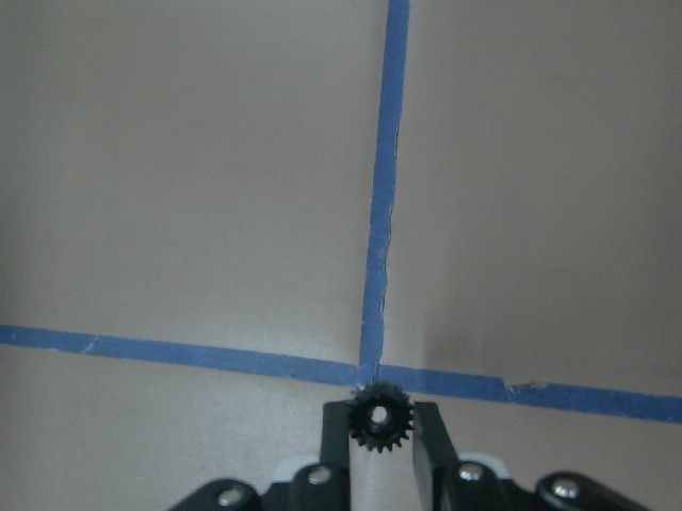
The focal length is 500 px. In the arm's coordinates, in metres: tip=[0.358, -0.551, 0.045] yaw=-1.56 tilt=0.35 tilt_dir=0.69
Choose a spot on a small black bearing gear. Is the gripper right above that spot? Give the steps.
Small black bearing gear: at (379, 415)
Going straight down, the gripper lands at: (379, 433)
Gap right in the picture: about 0.000 m
Gap up in the picture: about 0.005 m
Picture right, in the arm's axes = (cos(yaw), sin(yaw)) = (cos(-1.56), sin(-1.56)) = (0.011, -1.000)
Picture up, in the arm's axes = (-sin(yaw), cos(yaw)) = (1.000, 0.011)
Move = gap right * picture right + gap up * picture up = 0.000 * (0.011, -1.000) + 0.005 * (1.000, 0.011) = (0.005, 0.000) m
Target = tip + move = (0.358, -0.551) + (0.005, 0.000) = (0.363, -0.551) m
Distance to move = sqrt(0.005^2 + 0.000^2) = 0.005 m
Lined up (within 0.02 m)? 0.005 < 0.02, so yes
